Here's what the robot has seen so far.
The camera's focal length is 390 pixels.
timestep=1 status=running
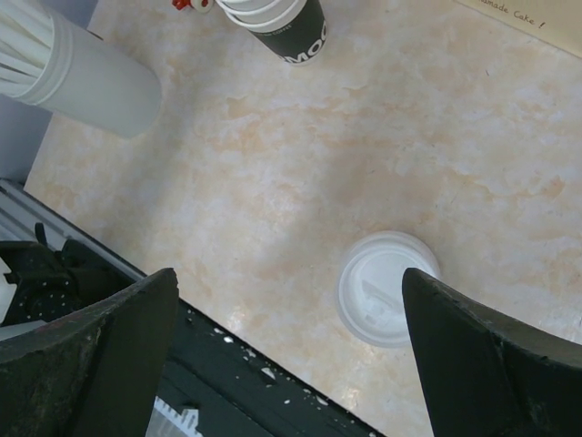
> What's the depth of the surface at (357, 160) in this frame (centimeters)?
Depth: 41.8 cm.
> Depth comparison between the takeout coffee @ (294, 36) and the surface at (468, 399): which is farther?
That's the takeout coffee @ (294, 36).
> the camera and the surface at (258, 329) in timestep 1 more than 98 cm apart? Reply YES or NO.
NO
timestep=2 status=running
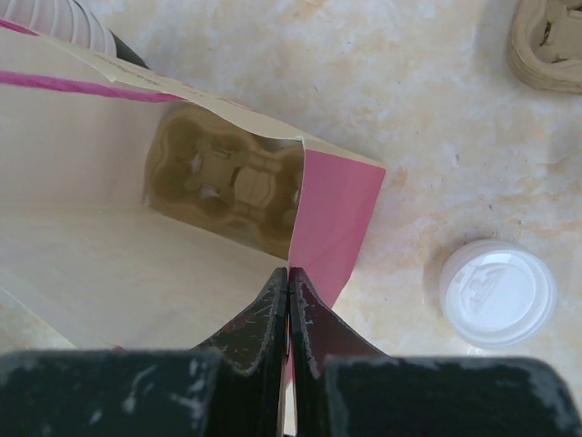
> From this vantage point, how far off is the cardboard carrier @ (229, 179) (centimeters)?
37.6 cm.
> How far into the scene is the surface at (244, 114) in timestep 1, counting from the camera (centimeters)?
It's 48.3 cm away.
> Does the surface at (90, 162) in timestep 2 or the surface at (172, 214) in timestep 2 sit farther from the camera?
The surface at (172, 214) in timestep 2 is farther.
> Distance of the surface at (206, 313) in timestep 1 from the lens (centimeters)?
It's about 47.3 cm away.
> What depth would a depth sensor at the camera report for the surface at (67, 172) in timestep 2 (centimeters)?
Its depth is about 27.0 cm.
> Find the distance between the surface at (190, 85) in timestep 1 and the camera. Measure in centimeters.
It's roughly 52.2 cm from the lens.
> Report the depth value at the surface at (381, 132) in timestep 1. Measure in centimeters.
Looks like 41.1 cm.
